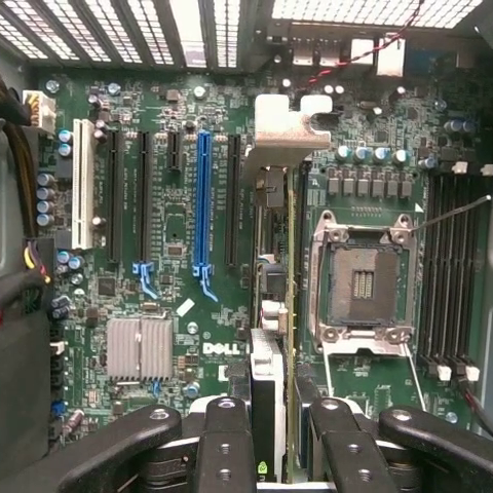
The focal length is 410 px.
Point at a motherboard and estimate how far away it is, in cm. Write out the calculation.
Pixel: (176, 257)
Edge pixels: (57, 253), (485, 239)
Span in pixels = √((485 - 57)² + (253 - 239)²) = 428 px
Real span ≈ 30.5 cm
Distance from the camera = focal length × real span / span in pixels = 410 × 30.5 / 428 = 29.2 cm
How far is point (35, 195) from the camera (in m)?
0.276
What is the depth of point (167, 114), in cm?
27.9
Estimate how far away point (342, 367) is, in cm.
29.6
